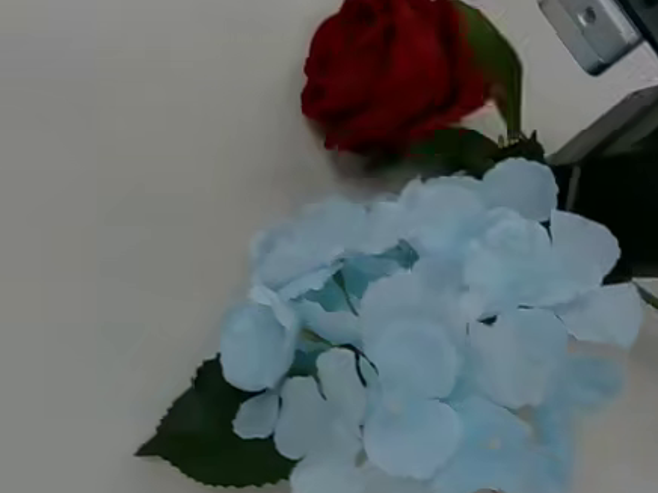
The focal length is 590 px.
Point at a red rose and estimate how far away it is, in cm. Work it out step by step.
Position in the image: (388, 67)
Edge pixels: (302, 107), (460, 25)
Size in pixels = √((460 - 302)² + (107 - 25)²) = 178 px
Real size ≈ 8.3 cm
Distance = focal length · real size / size in pixels = 590 · 8.3 / 178 = 27.5 cm
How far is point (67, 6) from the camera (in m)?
0.26
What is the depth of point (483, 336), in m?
0.19
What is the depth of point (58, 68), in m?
0.26
